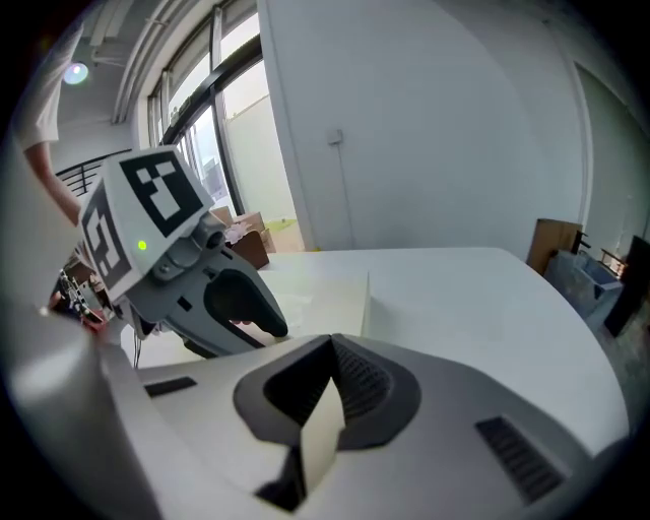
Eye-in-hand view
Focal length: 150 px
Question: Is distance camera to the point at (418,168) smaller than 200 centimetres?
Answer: yes

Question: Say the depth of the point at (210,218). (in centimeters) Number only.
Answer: 11

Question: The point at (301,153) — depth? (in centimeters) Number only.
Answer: 86

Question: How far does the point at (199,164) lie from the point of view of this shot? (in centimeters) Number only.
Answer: 151

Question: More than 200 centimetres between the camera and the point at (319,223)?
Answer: no

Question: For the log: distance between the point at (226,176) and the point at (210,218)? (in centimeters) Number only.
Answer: 187

